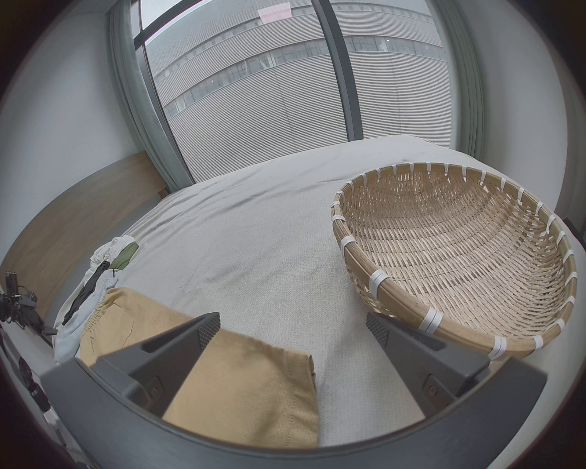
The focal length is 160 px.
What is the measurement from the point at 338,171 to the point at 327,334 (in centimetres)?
45.6

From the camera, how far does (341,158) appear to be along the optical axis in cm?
58.0

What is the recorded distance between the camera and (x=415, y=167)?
202 mm

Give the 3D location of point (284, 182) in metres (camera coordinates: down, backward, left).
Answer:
(-0.172, -0.498, 0.023)

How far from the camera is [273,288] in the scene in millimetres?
193

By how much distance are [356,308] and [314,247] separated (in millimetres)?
109

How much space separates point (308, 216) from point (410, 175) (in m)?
0.195

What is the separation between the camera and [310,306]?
0.161 metres

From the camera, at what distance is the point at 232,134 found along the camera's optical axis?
100.6 centimetres

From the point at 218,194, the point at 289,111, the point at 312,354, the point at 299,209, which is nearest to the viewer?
the point at 312,354

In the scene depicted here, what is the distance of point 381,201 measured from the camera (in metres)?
0.223

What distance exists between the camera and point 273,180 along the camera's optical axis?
0.547 metres

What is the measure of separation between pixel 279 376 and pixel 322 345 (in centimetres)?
4.7

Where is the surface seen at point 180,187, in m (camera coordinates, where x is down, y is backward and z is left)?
(-0.411, -1.138, 0.947)

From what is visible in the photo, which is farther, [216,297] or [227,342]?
[216,297]

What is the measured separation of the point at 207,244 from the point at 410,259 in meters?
0.369

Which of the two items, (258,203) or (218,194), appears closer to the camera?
(258,203)

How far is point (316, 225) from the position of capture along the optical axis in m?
0.272

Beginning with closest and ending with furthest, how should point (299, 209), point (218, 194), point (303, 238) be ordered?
point (303, 238)
point (299, 209)
point (218, 194)

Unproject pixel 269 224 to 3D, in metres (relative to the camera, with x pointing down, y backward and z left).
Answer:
(-0.021, -0.315, 0.044)

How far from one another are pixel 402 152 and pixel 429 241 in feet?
1.777

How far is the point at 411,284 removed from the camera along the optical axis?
5.50 inches

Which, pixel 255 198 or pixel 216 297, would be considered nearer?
pixel 216 297
